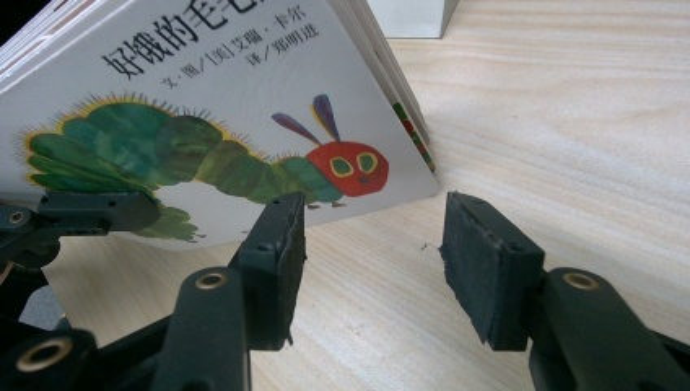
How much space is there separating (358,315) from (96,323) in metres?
0.20

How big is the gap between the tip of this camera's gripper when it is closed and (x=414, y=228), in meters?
0.06

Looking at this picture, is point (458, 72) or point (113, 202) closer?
point (113, 202)

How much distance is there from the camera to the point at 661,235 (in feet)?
0.40

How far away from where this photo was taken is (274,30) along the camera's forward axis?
9.0 centimetres

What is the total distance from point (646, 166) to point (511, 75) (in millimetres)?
68

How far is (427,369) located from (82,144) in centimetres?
15.6

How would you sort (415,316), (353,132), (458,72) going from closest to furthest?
(353,132)
(415,316)
(458,72)

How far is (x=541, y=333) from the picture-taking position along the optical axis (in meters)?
0.07

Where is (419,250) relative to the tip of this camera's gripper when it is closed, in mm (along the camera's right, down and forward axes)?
(25, 18, 47)

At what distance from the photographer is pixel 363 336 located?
6.20 inches

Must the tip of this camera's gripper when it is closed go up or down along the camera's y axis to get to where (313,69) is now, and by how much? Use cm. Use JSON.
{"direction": "up", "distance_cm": 4.3}

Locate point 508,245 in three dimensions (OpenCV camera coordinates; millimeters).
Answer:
(33, 10, 70)

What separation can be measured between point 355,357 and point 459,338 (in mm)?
46

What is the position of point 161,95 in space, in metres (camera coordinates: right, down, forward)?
(-0.056, -0.031, 0.108)

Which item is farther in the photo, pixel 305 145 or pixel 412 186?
pixel 412 186

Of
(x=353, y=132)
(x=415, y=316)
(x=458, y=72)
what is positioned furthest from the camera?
(x=458, y=72)

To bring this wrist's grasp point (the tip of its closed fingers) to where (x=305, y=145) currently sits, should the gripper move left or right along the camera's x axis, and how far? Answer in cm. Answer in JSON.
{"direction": "left", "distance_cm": 2.3}

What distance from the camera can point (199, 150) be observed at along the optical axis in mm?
132

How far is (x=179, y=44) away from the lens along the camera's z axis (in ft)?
0.30

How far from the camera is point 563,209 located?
5.43 inches

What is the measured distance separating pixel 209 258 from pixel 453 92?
172 mm

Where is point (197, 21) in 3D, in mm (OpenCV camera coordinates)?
(-36, -43, 87)

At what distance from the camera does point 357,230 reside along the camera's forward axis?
17.8cm

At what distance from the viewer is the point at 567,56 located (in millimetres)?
159

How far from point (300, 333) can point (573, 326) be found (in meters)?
0.14

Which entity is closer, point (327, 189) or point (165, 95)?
point (165, 95)
